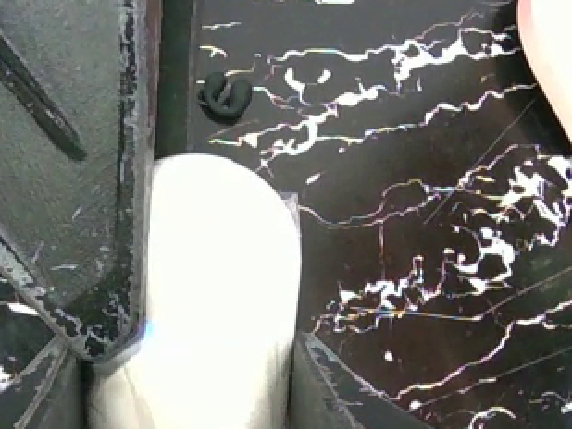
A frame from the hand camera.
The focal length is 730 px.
Question: Tell me which of pixel [559, 350] and pixel [219, 407] is more distant from the lens.
Answer: pixel [559, 350]

Question: Tell me which of pixel [308, 248] and pixel [150, 102] is more distant from the lens.
Answer: pixel [308, 248]

Question: Tell me which of pixel [376, 130] and pixel [95, 355] is more distant from the lens.
Answer: pixel [376, 130]

Question: what is distance of pixel [271, 304] to the camera
Report lengths in mm.
Answer: 131 mm

Question: distance from pixel [150, 102] to pixel [95, 355] in mm?
Answer: 45 mm

Question: Tell me how far it is between pixel [271, 304] and pixel [559, 350]. Report lengths in mm.
Answer: 326 mm

Question: how far is it pixel [376, 130] to pixel [219, 407]
Report lengths in mm.
Answer: 320 mm

